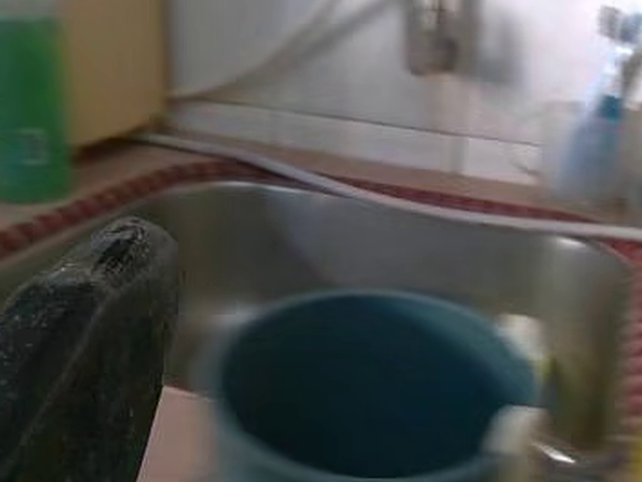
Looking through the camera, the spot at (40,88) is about 0.521 meters away.
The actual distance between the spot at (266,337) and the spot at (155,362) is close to 0.099 meters.
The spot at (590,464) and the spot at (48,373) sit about 0.216 meters from each other.
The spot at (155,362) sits 0.091 meters from the camera.
